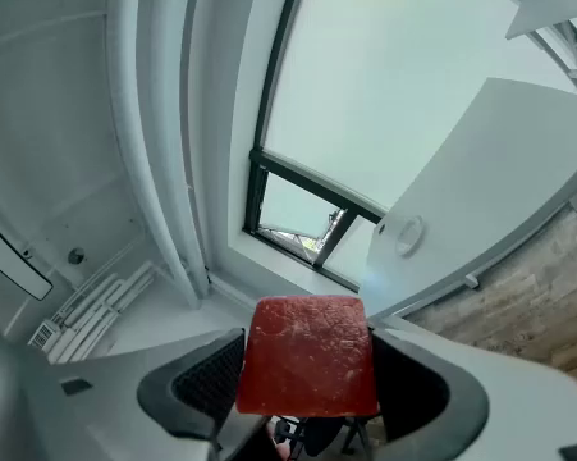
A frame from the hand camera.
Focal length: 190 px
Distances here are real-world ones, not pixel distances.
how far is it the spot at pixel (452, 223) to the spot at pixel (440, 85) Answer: That's roughly 85.2 cm.
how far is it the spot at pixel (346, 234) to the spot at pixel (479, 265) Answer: That's roughly 132.1 cm.
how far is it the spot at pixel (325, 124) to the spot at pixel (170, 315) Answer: That's roughly 270.7 cm.
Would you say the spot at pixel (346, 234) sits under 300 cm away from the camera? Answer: Yes
